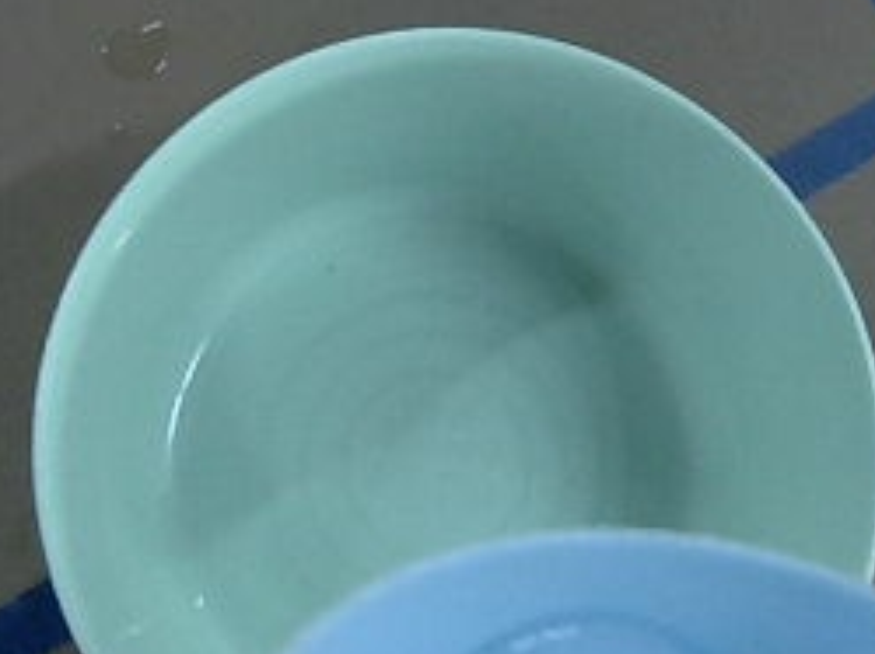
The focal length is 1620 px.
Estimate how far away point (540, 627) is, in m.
0.167
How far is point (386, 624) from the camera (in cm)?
15.8
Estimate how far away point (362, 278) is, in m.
0.265
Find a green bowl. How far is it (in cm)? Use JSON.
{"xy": [453, 288], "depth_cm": 26.8}
